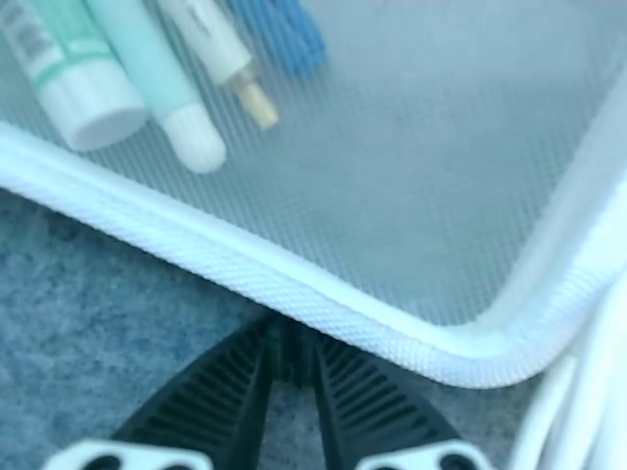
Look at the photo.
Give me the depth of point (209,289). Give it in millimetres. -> About 119 millimetres
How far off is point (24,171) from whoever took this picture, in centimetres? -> About 10.2 centimetres
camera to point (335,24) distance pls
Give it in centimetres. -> About 10.7 centimetres
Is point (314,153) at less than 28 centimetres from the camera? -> Yes
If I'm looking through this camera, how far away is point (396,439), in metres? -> About 0.080 metres
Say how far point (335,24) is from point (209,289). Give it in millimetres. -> About 74 millimetres
